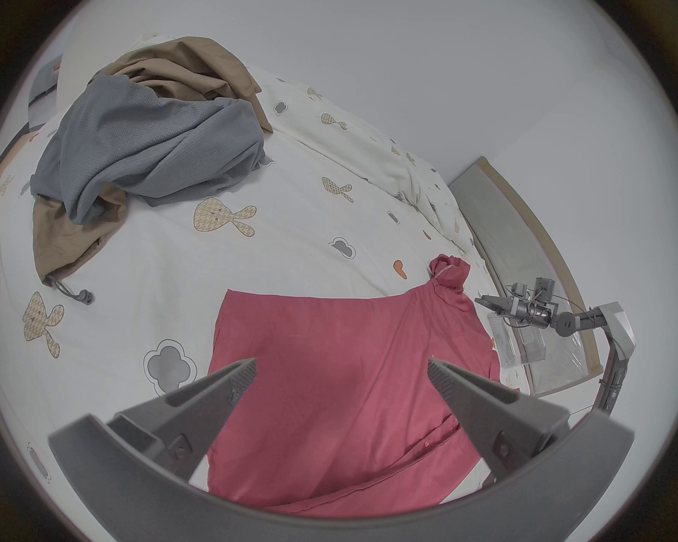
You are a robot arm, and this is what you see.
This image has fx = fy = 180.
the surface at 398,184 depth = 54 cm
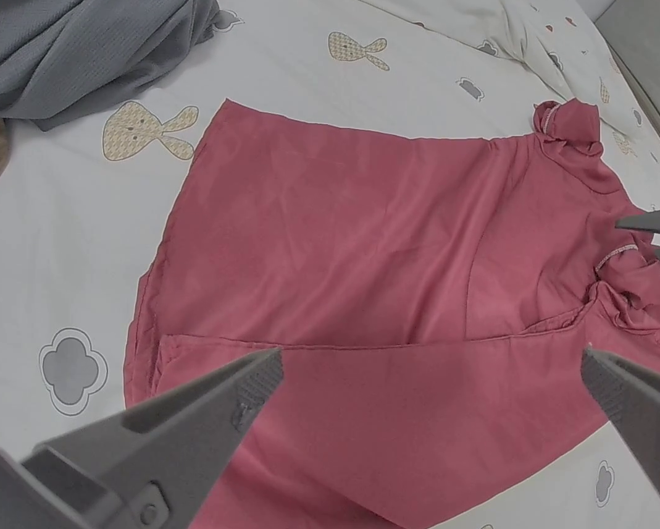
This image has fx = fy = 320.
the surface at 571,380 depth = 24 cm
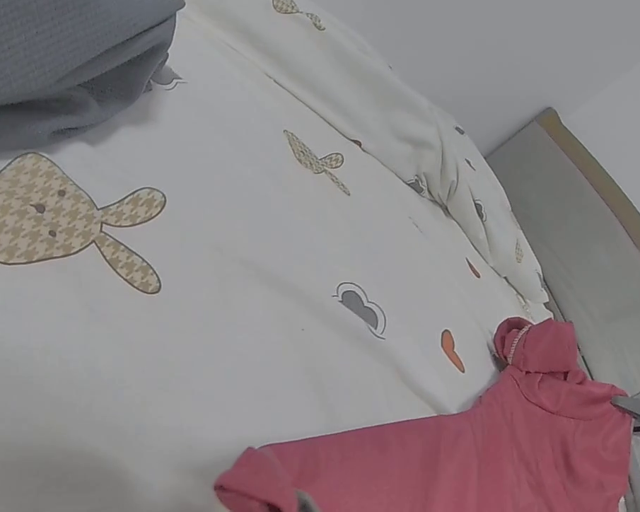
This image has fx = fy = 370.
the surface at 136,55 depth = 16 cm
